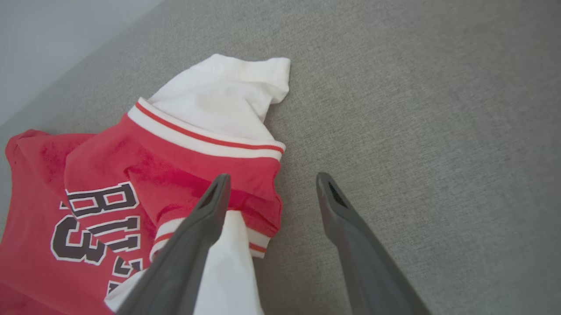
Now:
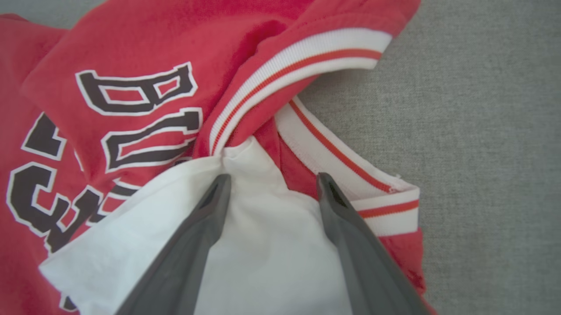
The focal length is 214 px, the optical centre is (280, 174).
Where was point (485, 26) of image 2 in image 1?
[305, 25]
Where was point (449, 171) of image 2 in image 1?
[304, 122]
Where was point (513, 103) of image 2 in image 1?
[332, 64]
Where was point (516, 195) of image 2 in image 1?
[351, 119]
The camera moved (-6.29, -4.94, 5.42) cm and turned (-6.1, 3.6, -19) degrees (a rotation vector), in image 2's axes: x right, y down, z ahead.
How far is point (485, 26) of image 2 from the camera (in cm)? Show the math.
In image 1: (305, 25)
Lens distortion: too large to triangulate
Estimated depth ≈ 11.3 cm
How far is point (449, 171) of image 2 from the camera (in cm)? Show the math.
In image 1: (304, 122)
Lens distortion: small
Corrected for the turn = (304, 122) rotated by (6.1, -3.6, 19) degrees = (311, 107)
Shift in x = 311 - 449 = -138 px
Pixels from centre = 311 - 280 = 31 px
Depth = (focal length × move right - pixels from centre × move ahead) / shift = (214 × (-6.29) - 31 × 5.42) / (-138) = (-1346.06 - 168.02) / (-138) = -1514.08 / (-138) = 11.0 cm
